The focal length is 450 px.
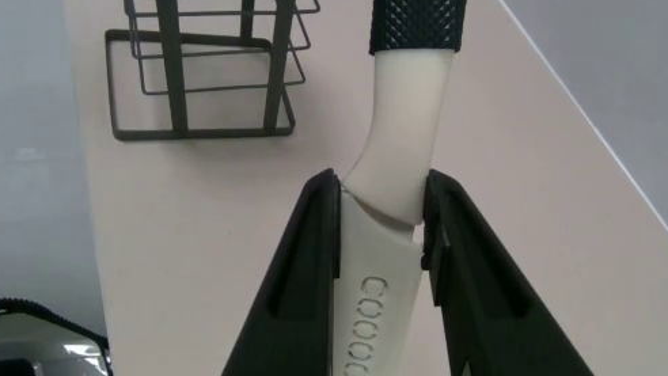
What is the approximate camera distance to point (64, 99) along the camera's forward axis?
1134mm

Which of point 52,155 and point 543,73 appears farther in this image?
point 52,155

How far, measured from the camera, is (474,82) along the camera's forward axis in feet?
1.487

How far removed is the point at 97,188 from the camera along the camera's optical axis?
296 millimetres

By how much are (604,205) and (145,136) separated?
0.408 m

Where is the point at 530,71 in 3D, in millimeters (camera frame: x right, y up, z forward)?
(220, 131, 490)

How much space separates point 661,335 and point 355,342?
1.187 ft

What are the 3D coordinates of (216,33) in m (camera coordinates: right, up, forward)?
(-0.100, 0.133, 0.387)

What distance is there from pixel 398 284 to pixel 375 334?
1.8 centimetres

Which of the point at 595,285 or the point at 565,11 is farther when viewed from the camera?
the point at 565,11

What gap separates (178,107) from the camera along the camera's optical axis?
326 mm

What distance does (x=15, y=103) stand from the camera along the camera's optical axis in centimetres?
110.2

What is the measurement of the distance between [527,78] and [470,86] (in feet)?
0.276

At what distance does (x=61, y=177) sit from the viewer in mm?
1029

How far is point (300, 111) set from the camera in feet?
1.215

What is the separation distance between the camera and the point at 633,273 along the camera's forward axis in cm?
38.2

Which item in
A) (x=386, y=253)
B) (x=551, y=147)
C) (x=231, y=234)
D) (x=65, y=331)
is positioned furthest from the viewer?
(x=65, y=331)

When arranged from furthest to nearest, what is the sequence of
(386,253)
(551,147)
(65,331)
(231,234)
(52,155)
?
1. (52,155)
2. (65,331)
3. (551,147)
4. (231,234)
5. (386,253)

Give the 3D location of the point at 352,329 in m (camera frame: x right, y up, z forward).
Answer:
(0.005, -0.040, 0.125)

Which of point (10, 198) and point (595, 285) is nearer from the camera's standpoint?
point (595, 285)

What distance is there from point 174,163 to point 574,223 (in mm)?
343

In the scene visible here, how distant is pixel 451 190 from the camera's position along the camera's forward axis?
4.26 inches

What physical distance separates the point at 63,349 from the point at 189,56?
1.987ft
